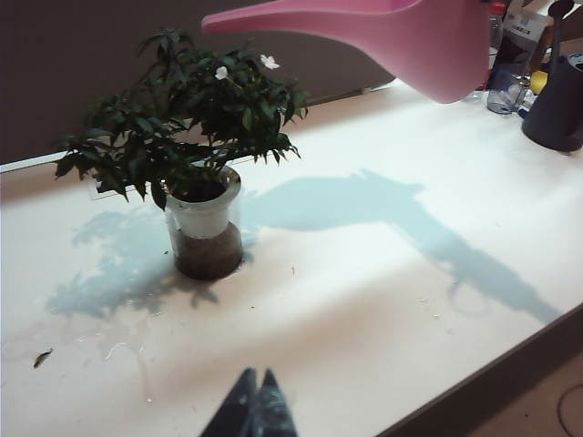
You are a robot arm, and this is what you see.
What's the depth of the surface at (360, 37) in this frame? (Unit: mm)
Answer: 455 mm
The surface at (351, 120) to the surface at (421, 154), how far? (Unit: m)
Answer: 0.199 m
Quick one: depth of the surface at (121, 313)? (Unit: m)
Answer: 0.551 m
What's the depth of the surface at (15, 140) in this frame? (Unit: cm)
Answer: 73.0 cm
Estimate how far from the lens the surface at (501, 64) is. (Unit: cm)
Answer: 119.2 cm
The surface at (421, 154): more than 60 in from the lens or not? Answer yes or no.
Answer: no
